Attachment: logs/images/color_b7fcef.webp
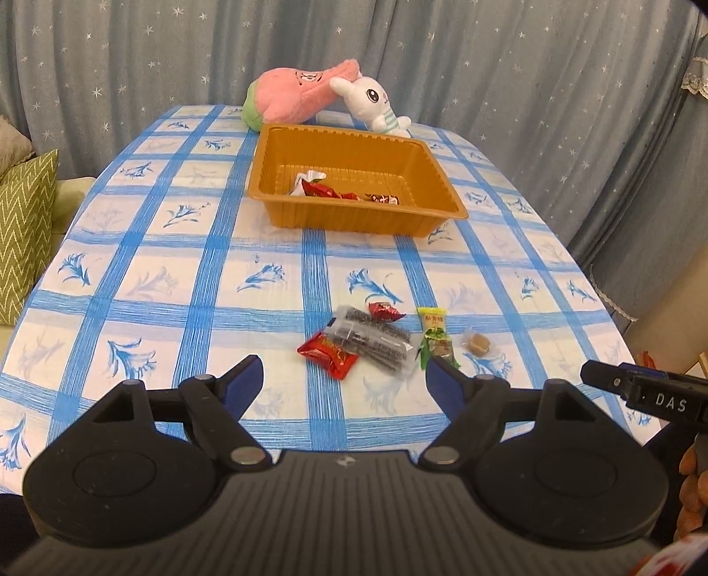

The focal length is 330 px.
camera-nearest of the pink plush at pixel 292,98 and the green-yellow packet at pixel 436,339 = green-yellow packet
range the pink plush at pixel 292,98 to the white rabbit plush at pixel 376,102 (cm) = 15.7
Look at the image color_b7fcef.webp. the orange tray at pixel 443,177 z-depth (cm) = 44.6
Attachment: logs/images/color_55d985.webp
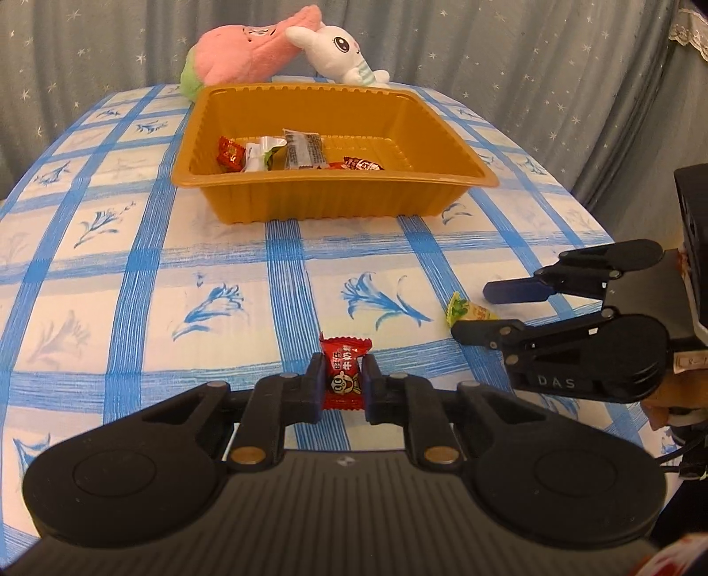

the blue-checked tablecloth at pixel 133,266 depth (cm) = 21.7
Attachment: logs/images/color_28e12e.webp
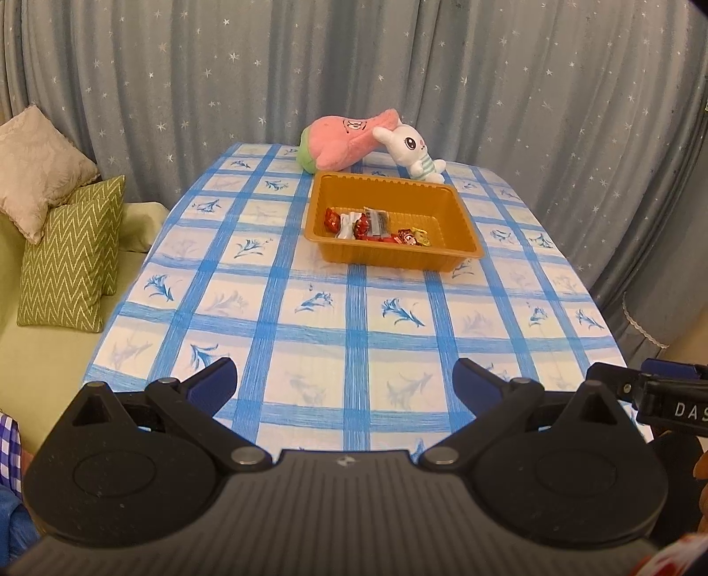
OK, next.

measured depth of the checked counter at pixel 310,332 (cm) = 41.1
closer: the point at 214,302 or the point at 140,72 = point at 214,302
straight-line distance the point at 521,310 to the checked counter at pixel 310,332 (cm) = 33.1
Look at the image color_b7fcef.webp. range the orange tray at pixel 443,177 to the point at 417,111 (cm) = 46.9
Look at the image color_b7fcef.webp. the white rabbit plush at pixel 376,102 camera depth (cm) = 55.6
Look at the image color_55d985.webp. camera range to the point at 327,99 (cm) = 35.5
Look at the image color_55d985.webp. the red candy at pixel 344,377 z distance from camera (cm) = 14.3
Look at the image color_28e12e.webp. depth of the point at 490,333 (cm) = 43.4
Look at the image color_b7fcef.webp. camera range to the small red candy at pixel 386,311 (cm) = 31.3
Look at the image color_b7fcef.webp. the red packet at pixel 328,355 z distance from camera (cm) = 27.5
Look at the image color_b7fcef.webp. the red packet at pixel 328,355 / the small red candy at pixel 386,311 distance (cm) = 7.4
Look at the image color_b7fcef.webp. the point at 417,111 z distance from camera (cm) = 79.5
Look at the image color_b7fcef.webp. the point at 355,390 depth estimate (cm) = 27.3
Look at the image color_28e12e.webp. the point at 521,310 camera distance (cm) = 47.3
